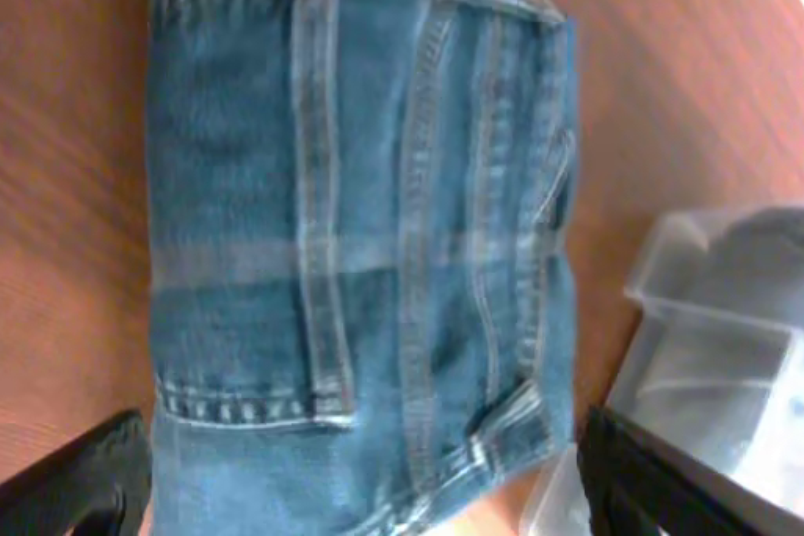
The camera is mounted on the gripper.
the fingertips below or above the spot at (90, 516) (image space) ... above
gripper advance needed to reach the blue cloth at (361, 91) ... 10.9 centimetres
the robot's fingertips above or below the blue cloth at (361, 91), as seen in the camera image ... below
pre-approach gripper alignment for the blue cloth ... 0.2 centimetres left / 4.6 centimetres up
